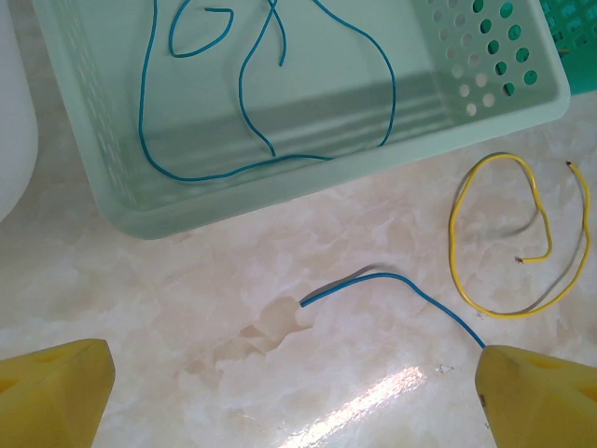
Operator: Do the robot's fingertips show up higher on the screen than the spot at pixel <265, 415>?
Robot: Yes.
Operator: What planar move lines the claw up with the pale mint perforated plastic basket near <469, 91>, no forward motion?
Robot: Right 125 mm, up 45 mm.
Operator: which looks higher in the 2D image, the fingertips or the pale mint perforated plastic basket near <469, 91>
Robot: The pale mint perforated plastic basket near <469, 91>.
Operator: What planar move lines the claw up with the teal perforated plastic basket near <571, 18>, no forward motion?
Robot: Right 170 mm, up 89 mm.
